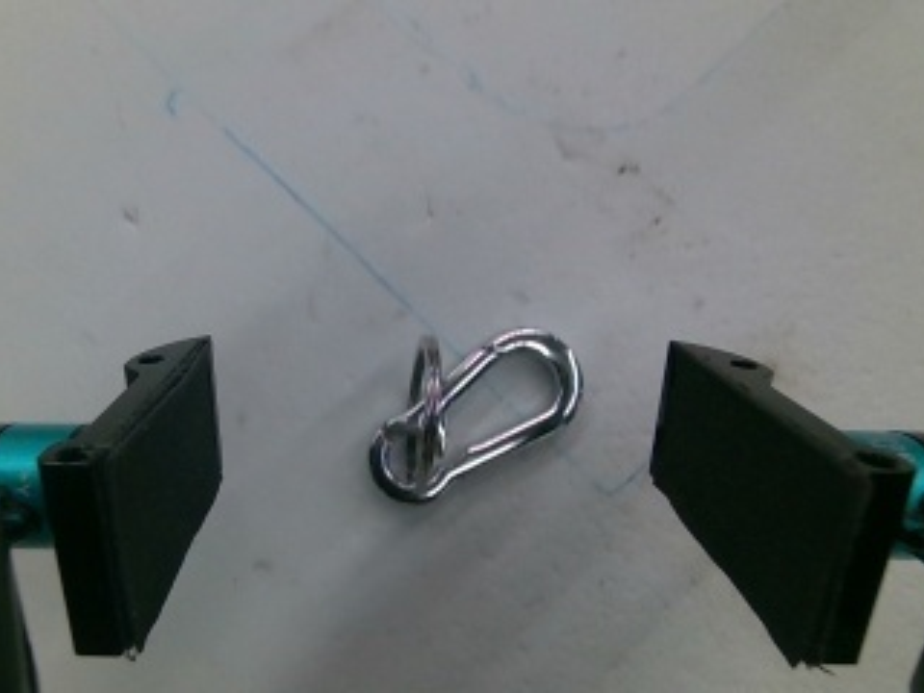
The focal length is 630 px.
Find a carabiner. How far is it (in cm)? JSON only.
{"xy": [414, 428], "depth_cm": 12.9}
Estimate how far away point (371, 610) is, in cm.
12.4
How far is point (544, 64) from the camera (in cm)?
15.6
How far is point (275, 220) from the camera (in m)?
0.15
